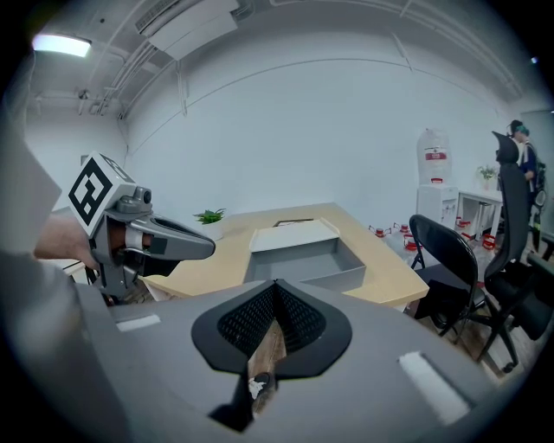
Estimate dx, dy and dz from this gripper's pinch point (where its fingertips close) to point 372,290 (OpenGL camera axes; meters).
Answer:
(0.197, -0.091, -0.101)

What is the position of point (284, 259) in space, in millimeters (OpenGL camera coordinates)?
(19, -113, -352)

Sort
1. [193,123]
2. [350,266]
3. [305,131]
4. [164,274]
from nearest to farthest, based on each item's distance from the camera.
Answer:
[164,274]
[350,266]
[305,131]
[193,123]

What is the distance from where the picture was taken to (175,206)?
1.463m

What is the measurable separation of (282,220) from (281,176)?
494mm

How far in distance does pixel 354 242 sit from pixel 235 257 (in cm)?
41.4

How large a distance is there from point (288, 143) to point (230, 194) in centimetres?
73.0

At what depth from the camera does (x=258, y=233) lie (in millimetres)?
423

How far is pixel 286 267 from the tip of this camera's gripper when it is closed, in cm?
24.1

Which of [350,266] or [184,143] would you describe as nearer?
[350,266]

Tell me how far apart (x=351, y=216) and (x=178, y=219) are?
1916 mm

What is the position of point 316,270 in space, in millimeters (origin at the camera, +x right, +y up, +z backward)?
(96, -128, -301)

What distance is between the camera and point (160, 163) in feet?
4.434

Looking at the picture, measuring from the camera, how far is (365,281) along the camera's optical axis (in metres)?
0.234

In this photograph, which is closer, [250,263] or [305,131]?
[250,263]

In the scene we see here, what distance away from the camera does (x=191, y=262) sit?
0.444 metres

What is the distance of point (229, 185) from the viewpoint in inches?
48.59

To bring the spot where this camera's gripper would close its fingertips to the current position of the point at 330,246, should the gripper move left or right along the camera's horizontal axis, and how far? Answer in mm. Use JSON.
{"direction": "right", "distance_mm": 153}

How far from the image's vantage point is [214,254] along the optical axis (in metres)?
0.488

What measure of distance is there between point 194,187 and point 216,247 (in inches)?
44.93

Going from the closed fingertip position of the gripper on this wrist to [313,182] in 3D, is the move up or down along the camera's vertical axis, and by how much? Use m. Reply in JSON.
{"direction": "up", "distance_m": 0.364}

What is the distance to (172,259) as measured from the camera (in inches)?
4.76

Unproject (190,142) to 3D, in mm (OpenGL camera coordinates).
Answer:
(-995, 866, -1200)

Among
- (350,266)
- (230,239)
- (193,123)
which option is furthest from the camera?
(193,123)

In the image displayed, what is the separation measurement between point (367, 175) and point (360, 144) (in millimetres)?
273

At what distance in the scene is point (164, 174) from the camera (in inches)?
54.37
